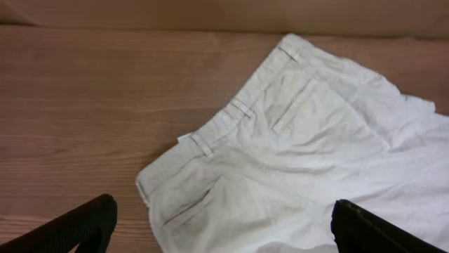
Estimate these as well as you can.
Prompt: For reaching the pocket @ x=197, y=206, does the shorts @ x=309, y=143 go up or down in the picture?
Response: down

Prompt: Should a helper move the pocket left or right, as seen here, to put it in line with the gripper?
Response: right

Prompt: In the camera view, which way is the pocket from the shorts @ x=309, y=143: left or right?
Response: left

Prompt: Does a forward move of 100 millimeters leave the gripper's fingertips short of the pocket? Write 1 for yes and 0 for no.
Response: 1

